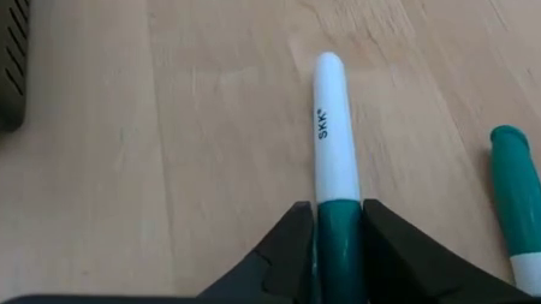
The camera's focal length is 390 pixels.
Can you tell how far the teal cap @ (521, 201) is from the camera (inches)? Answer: Close to 4.2 inches.
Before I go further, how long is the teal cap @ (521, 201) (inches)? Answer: Somewhere around 1.5 inches.
